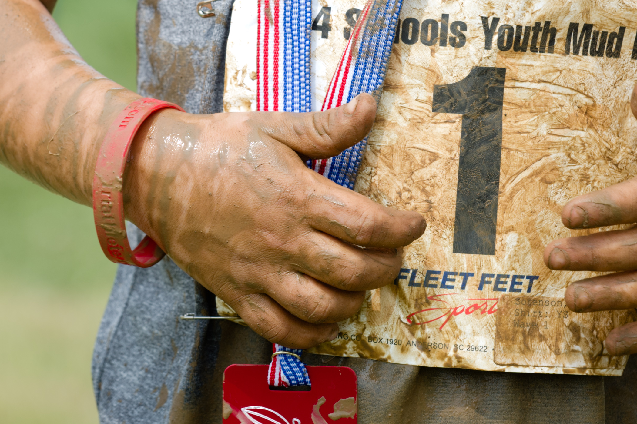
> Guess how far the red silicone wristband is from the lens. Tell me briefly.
Around 0.817 metres.
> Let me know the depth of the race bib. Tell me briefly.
Somewhere near 0.842 metres.
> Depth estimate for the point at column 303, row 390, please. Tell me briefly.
Close to 0.851 metres.
